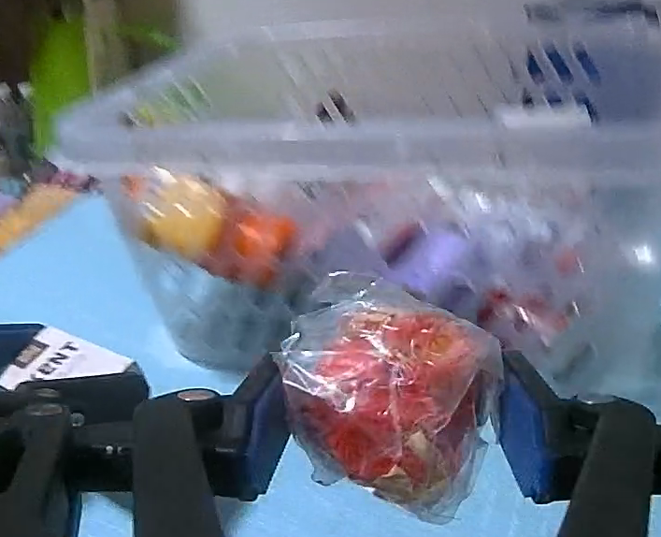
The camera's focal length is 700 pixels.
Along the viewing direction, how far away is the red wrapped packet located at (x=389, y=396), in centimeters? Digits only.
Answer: 11.8
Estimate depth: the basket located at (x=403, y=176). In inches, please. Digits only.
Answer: 8.8
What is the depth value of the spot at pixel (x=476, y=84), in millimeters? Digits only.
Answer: 369
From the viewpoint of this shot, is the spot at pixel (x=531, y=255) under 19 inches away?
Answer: yes
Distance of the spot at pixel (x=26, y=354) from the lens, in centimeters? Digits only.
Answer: 24.7
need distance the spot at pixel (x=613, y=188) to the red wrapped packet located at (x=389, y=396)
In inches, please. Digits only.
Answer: 5.2
